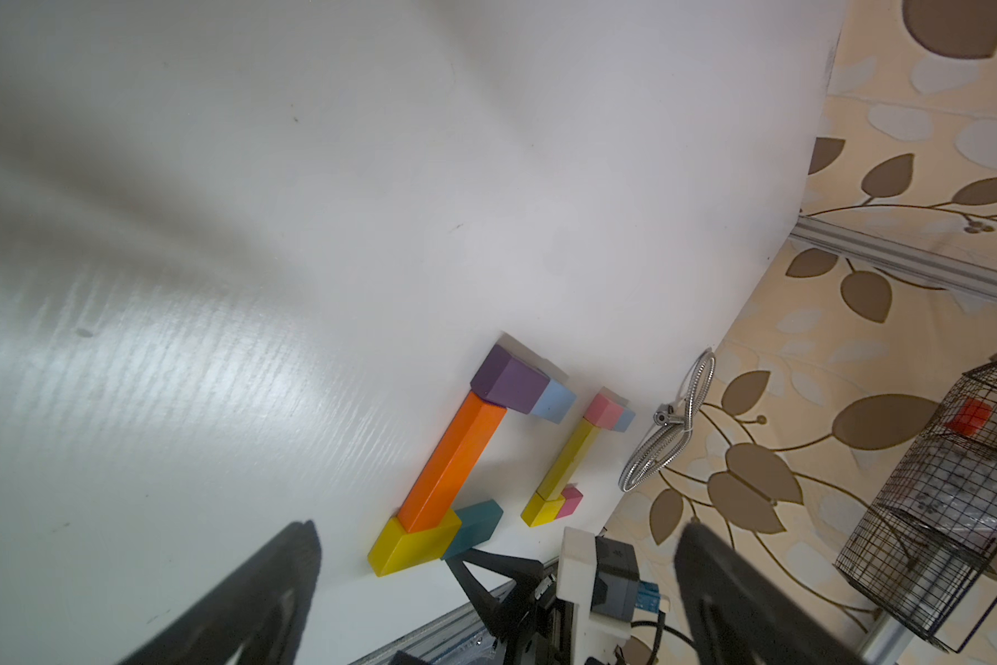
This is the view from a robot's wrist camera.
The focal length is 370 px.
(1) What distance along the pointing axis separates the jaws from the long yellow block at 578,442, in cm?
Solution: 22.9
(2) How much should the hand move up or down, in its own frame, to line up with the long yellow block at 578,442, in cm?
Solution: 17.9 down
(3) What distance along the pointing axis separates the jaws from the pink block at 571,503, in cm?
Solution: 25.5
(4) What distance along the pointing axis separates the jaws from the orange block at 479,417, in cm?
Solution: 11.6
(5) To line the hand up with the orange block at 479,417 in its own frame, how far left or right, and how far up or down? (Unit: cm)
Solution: 1.2 left, 5.7 down
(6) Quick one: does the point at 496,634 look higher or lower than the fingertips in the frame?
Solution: lower
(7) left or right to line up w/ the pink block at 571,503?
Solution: right
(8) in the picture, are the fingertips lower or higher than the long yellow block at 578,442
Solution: lower
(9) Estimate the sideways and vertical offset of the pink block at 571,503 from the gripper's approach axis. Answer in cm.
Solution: 9.0 right, 29.2 down
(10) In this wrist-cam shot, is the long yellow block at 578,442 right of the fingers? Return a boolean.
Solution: true
